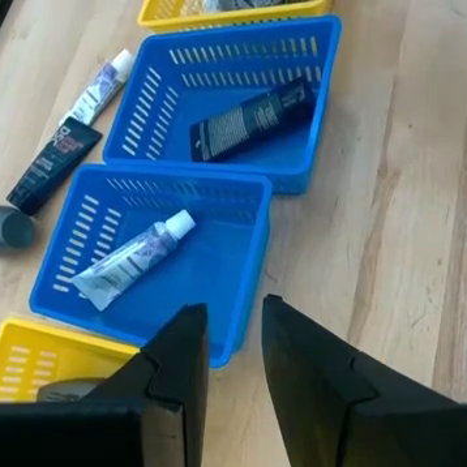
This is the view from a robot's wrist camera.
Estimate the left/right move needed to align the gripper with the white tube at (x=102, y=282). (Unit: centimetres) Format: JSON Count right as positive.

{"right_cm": -7.7}

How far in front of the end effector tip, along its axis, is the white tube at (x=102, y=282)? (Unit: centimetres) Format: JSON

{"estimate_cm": 18.8}

